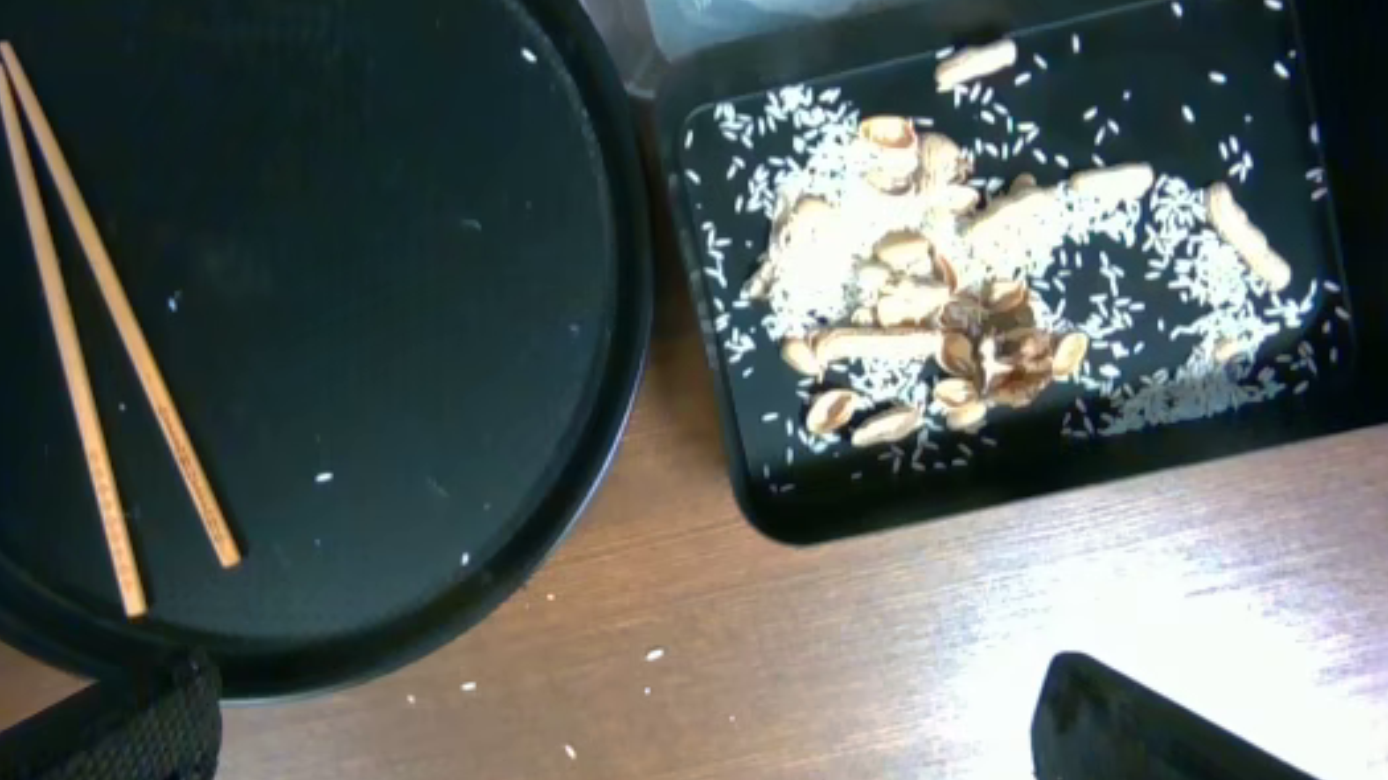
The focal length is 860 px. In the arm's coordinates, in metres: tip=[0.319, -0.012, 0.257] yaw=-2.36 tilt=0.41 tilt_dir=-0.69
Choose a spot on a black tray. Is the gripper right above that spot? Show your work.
Black tray: at (1161, 6)
Going straight down, the gripper lands at: (653, 451)
Gap right in the picture ≈ 0.204 m
Gap up in the picture ≈ 0.181 m
Picture right, in the arm's axes = (cos(yaw), sin(yaw)) = (cos(-2.36), sin(-2.36)) = (-0.710, -0.704)
Picture up, in the arm's axes = (-sin(yaw), cos(yaw)) = (0.704, -0.710)
Move = gap right · picture right + gap up · picture up = 0.204 · (-0.710, -0.704) + 0.181 · (0.704, -0.710) = (-0.017, -0.272) m
Target = tip + move = (0.319, -0.012) + (-0.017, -0.272) = (0.302, -0.284) m
Distance to move = √((-0.017)² + (-0.272)²) = 0.273 m
Lined up (within 0.02 m)? 0.273 ≥ 0.02, so no
